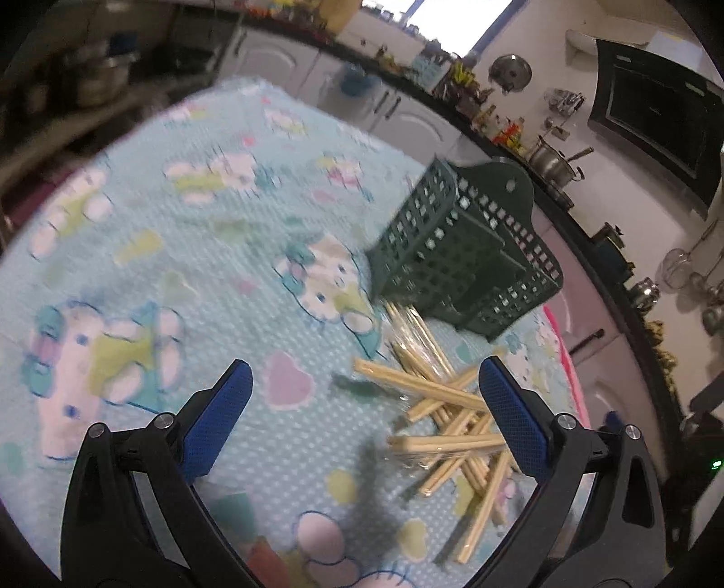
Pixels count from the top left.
Q1. how far away is the point at (126, 347) from the camera in this shot
A1. 11cm

Q2. Please compare the point at (206, 363) and the point at (297, 214) and say which is nearer to the camera.
A2. the point at (206, 363)

Q3. Estimate the true distance between the point at (297, 214) and the point at (183, 134).
A3. 19cm

Q4. Would you say the point at (442, 489) or the point at (530, 451) is farther from the camera?
A4. the point at (442, 489)

Q5. Compare the depth of the point at (333, 501) and the point at (183, 134); which is closer to the camera?
A5. the point at (333, 501)

